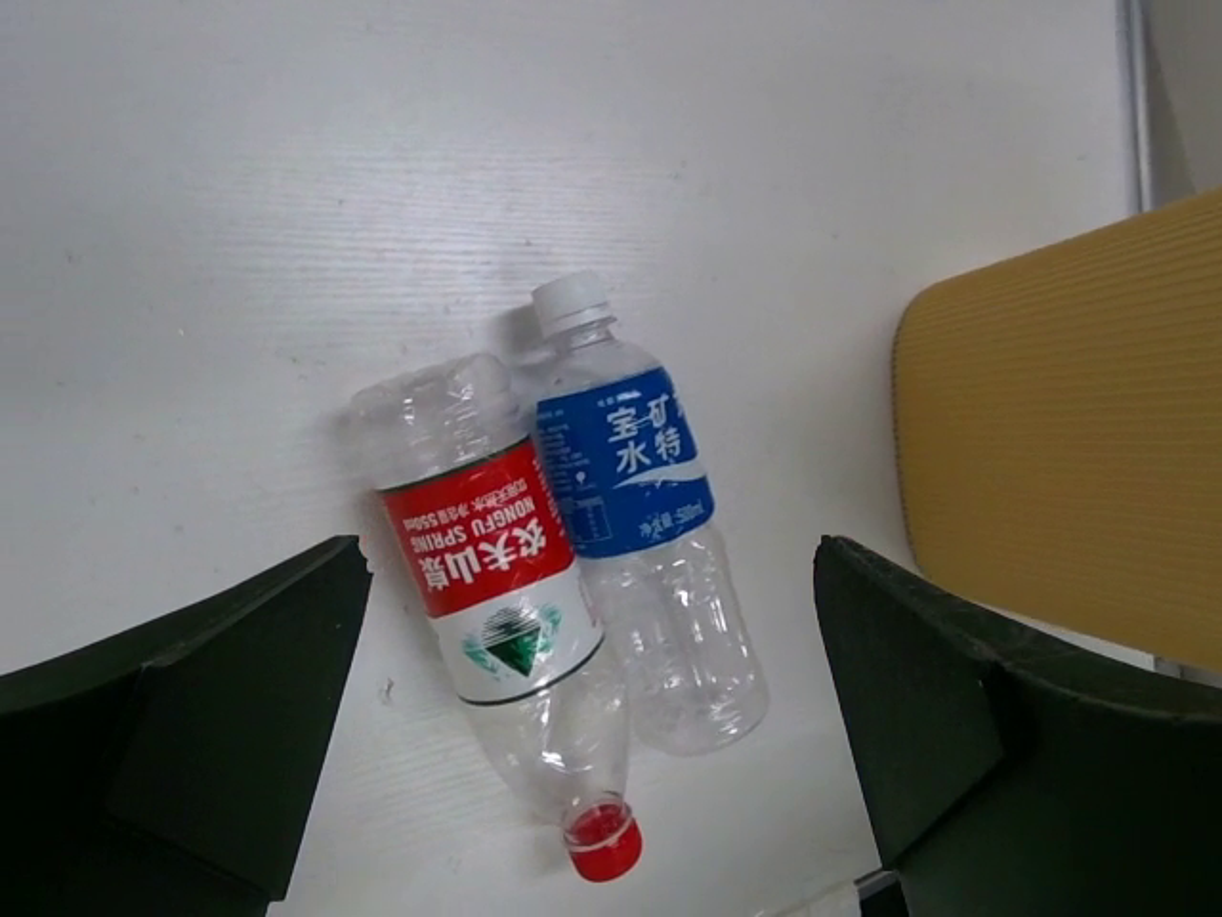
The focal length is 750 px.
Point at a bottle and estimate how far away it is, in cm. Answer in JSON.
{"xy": [631, 486], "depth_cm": 29.6}
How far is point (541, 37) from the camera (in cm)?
33.7
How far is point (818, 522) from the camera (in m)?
0.41
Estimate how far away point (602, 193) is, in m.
0.35
